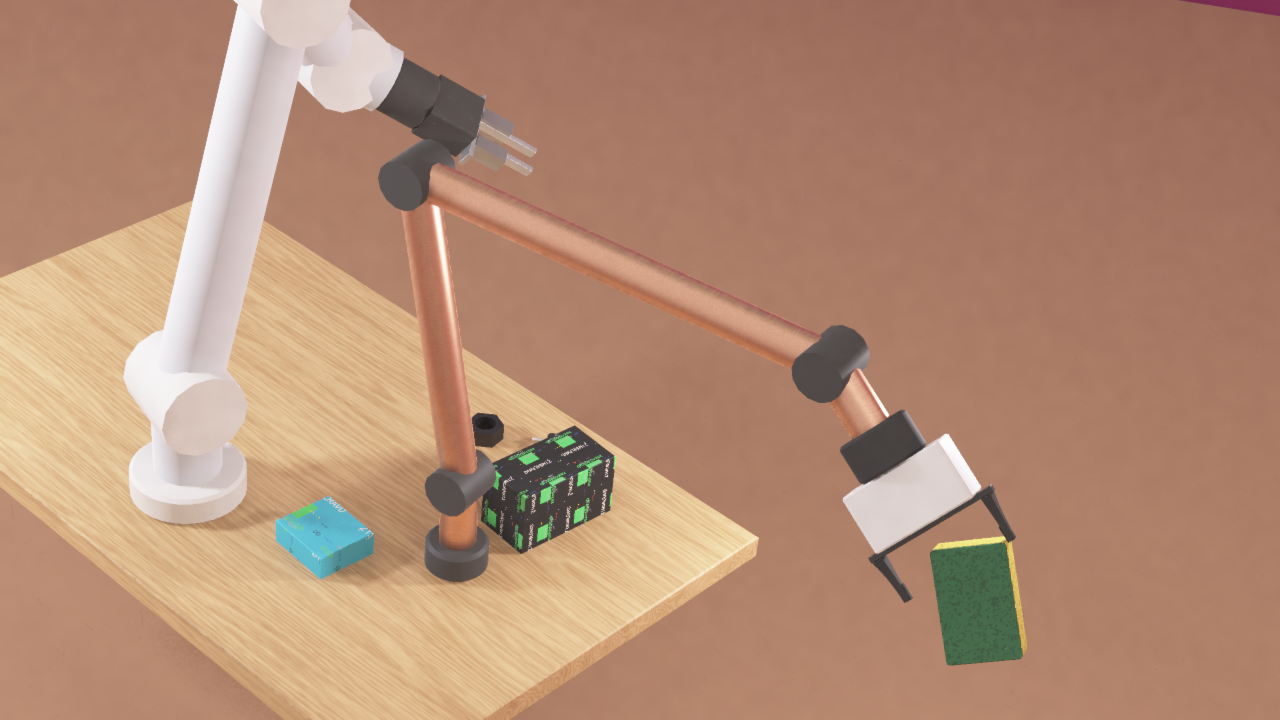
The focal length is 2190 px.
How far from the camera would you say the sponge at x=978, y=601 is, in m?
About 1.99m.
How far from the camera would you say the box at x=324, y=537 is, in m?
About 2.35m.
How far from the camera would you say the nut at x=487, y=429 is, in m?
About 2.58m.
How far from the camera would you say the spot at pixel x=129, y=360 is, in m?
About 2.36m.
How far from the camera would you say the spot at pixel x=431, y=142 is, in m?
About 2.15m.
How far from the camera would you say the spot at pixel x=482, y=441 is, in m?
About 2.55m.
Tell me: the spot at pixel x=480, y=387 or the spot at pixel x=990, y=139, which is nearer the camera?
The spot at pixel x=480, y=387.
